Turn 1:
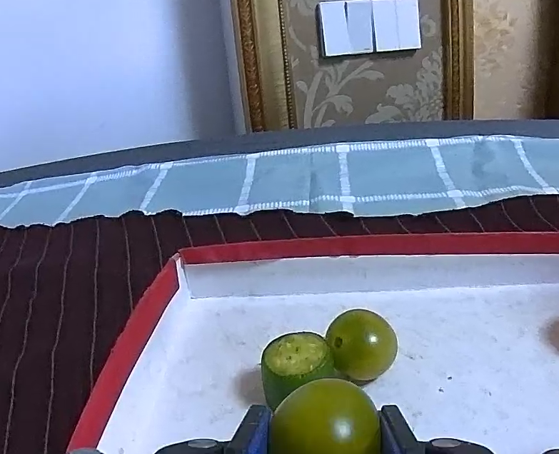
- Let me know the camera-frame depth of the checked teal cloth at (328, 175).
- The checked teal cloth at (328, 175) sits about 49.1 centimetres away.
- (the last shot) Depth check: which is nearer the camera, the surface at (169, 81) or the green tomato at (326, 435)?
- The green tomato at (326, 435) is nearer.
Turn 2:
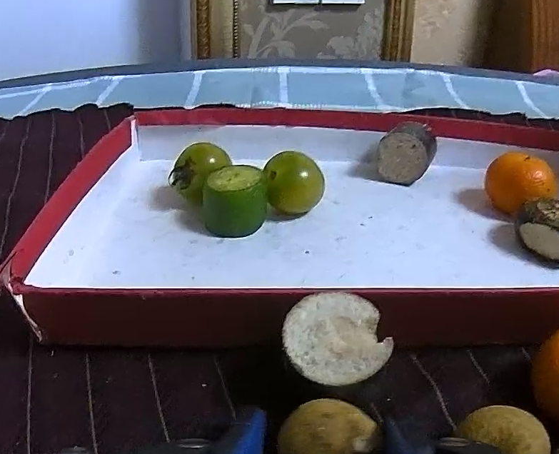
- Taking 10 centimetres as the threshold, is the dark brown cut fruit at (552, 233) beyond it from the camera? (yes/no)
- Yes.
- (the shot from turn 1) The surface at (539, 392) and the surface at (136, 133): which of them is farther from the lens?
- Farther: the surface at (136, 133)
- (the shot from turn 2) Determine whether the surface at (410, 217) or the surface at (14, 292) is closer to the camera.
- Should be the surface at (14, 292).
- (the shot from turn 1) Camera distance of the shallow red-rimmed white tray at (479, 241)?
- That's 29.7 centimetres.
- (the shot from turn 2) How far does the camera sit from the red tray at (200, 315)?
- Somewhere near 18.1 centimetres.
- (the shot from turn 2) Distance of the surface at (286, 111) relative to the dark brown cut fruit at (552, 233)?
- 18.4 centimetres
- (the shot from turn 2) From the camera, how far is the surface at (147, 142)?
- 34.6 centimetres from the camera.
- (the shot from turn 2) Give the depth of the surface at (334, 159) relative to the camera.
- 35.3 centimetres from the camera.
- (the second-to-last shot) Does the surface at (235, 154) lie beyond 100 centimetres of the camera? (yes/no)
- No.
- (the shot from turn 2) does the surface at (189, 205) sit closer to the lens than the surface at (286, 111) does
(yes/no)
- Yes.
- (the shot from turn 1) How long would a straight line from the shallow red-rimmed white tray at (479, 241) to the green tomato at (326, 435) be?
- About 20.3 centimetres.
